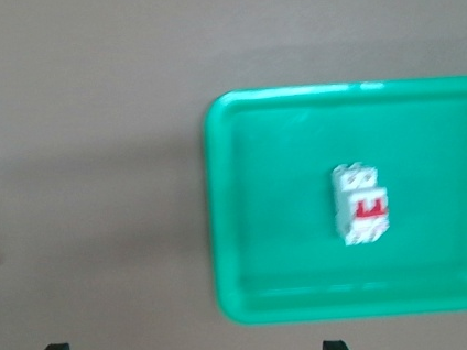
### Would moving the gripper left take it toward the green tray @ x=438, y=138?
no

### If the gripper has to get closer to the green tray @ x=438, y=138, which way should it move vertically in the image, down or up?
up

